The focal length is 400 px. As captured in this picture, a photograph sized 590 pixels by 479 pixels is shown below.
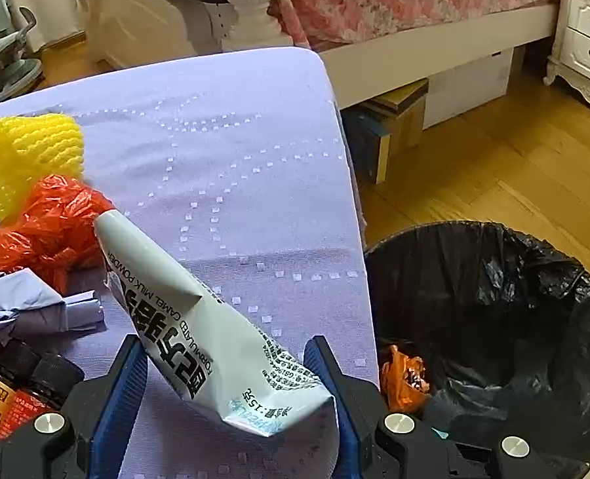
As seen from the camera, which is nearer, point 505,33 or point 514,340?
point 514,340

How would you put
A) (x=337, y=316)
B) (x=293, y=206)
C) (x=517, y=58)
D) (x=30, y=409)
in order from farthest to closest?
(x=517, y=58)
(x=293, y=206)
(x=337, y=316)
(x=30, y=409)

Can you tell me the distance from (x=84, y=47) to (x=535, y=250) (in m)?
2.831

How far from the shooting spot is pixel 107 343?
153mm

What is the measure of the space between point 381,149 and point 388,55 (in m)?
0.251

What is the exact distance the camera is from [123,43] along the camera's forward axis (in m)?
1.439

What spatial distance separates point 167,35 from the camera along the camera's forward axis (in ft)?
3.158

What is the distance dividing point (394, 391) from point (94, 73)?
7.273ft

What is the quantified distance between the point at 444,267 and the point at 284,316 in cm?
26.1

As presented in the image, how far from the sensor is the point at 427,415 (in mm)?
347

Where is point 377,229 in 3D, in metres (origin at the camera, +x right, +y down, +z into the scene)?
(0.206, -0.026, 0.995)

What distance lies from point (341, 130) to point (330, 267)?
0.358 ft

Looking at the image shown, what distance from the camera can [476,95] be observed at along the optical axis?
1.337 meters

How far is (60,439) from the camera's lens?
63 mm

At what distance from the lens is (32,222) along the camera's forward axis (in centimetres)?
15.4

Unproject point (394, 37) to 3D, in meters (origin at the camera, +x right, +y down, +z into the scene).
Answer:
(0.261, -0.489, 0.886)

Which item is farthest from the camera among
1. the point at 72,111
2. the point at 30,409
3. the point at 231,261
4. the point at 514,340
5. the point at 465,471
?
the point at 514,340

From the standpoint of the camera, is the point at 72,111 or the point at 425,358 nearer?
the point at 72,111

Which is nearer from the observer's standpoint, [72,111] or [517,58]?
[72,111]

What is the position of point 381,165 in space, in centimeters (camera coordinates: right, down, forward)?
(24.0, -20.0, 107.5)

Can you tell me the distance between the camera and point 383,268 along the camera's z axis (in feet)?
1.195

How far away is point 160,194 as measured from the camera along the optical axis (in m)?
0.217

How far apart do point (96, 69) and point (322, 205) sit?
2267mm
